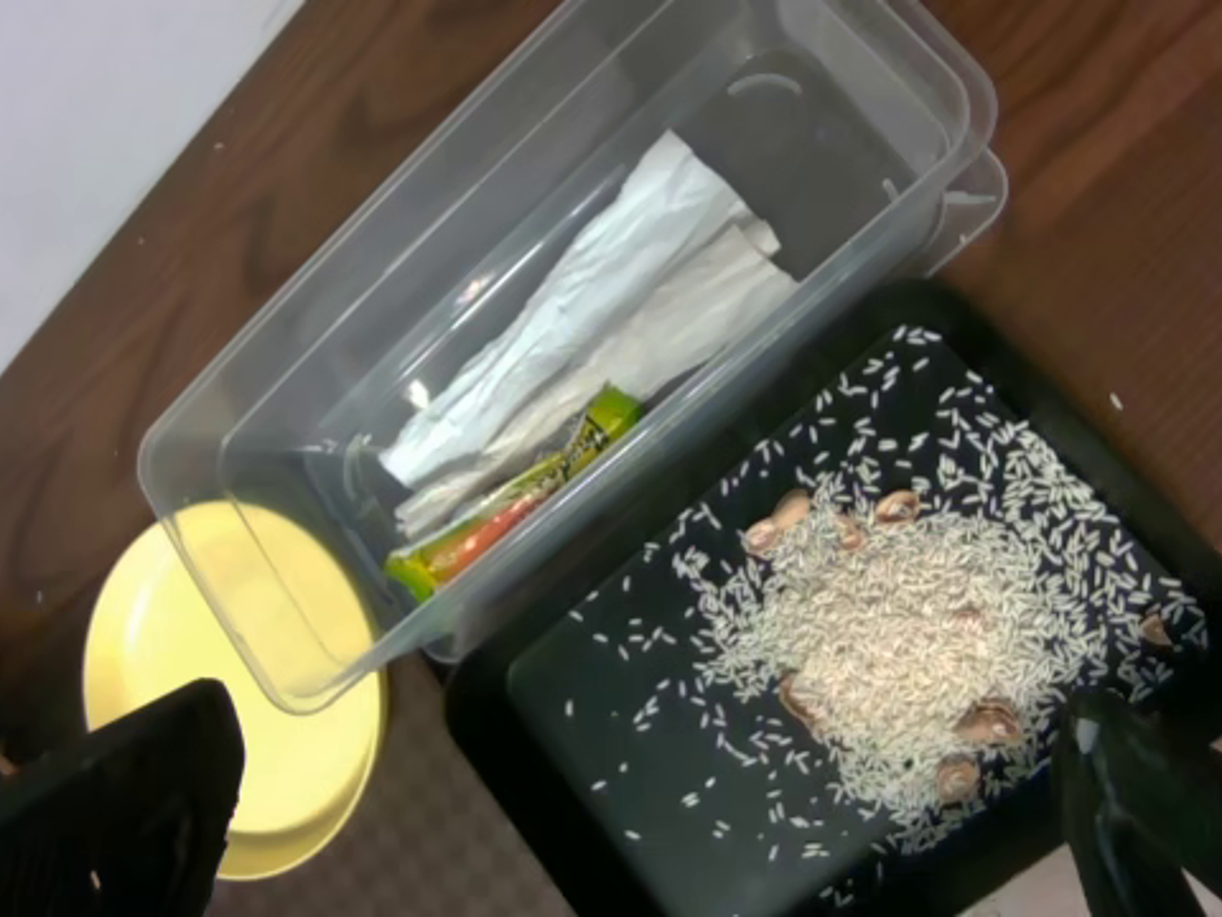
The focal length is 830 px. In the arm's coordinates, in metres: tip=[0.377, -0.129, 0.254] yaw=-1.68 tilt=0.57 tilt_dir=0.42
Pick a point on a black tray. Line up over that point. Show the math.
Black tray: pixel (681, 869)
Spot straight below the gripper: (833, 576)
Error right in the picture ~ -0.065 m
Error up in the picture ~ -0.128 m
Picture right, in the arm's axes = (cos(yaw), sin(yaw)) = (cos(-1.68), sin(-1.68)) = (-0.109, -0.994)
Picture up, in the arm's axes = (-sin(yaw), cos(yaw)) = (0.994, -0.109)
Move = error right * picture right + error up * picture up = -0.065 * (-0.109, -0.994) + (-0.128) * (0.994, -0.109) = (-0.120, 0.079) m
New position = tip + move = (0.377, -0.129) + (-0.120, 0.079) = (0.257, -0.050) m
Length of the move = sqrt((-0.120)**2 + 0.079**2) = 0.144 m
Already lined up (within 0.02 m)? 0.144 >= 0.02, so no
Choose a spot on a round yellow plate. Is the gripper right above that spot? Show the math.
Round yellow plate: pixel (161, 648)
Spot straight below the gripper: (833, 576)
Error right in the picture ~ -0.355 m
Error up in the picture ~ -0.051 m
Picture right, in the arm's axes = (cos(yaw), sin(yaw)) = (cos(-1.68), sin(-1.68)) = (-0.109, -0.994)
Picture up, in the arm's axes = (-sin(yaw), cos(yaw)) = (0.994, -0.109)
Move = error right * picture right + error up * picture up = -0.355 * (-0.109, -0.994) + (-0.051) * (0.994, -0.109) = (-0.012, 0.358) m
New position = tip + move = (0.377, -0.129) + (-0.012, 0.358) = (0.365, 0.229) m
Length of the move = sqrt((-0.012)**2 + 0.358**2) = 0.358 m
Lined up (within 0.02 m)? 0.358 >= 0.02, so no
